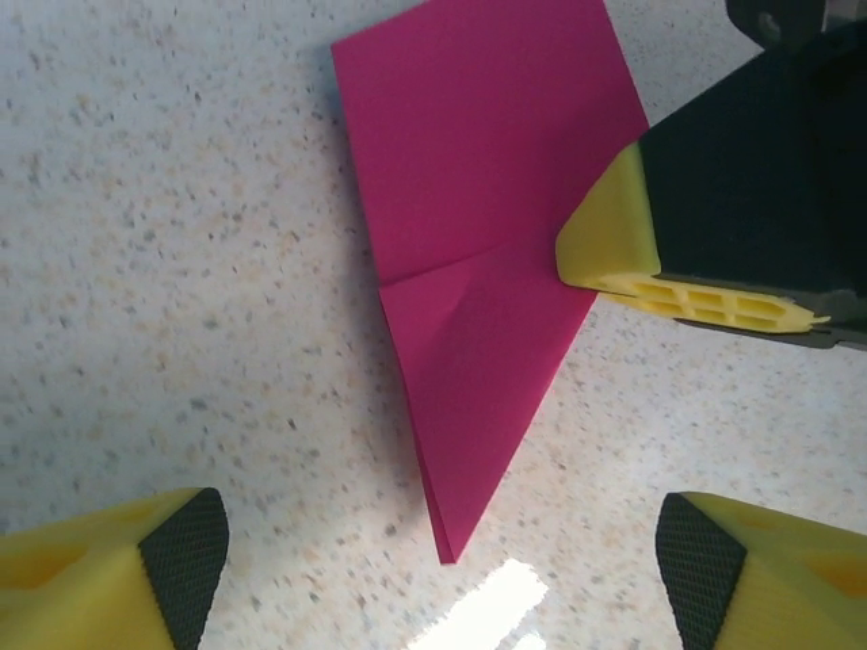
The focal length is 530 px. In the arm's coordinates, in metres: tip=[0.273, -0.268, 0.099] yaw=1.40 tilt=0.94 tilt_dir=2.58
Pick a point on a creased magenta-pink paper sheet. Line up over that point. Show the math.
Creased magenta-pink paper sheet: pixel (489, 109)
Going straight down, the gripper lands at: (315, 521)
Error right in the picture: about 0.036 m
Error up in the picture: about 0.135 m
Picture right, in the arm's axes = (cos(yaw), sin(yaw)) = (cos(1.40), sin(1.40)) = (0.170, 0.985)
Picture up, in the arm's axes = (-sin(yaw), cos(yaw)) = (-0.985, 0.170)
Move = error right * picture right + error up * picture up = 0.036 * (0.170, 0.985) + 0.135 * (-0.985, 0.170) = (-0.127, 0.058) m
New position = tip + move = (0.273, -0.268) + (-0.127, 0.058) = (0.146, -0.210) m
Distance to move = sqrt((-0.127)^2 + 0.058^2) = 0.140 m
Lined up before moving (within 0.02 m)? 0.140 >= 0.02, so no
